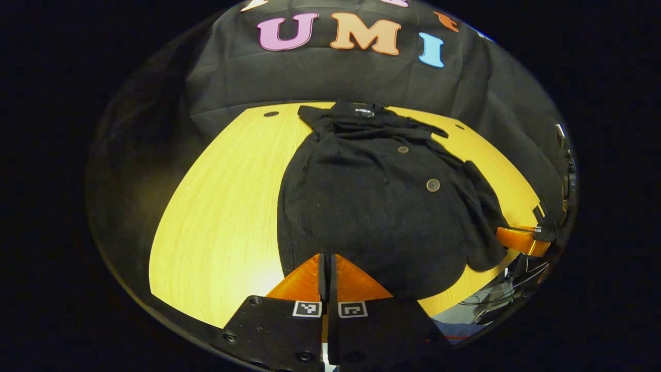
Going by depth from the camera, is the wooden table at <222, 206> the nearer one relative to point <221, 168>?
Yes.

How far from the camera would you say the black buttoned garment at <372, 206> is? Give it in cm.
19.0 centimetres.

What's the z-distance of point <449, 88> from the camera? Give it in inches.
20.4 inches.

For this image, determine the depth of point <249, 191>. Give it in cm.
20.2 centimetres.

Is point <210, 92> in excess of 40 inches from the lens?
No.

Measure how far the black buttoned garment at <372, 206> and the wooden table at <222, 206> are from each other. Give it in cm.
19.0 centimetres.

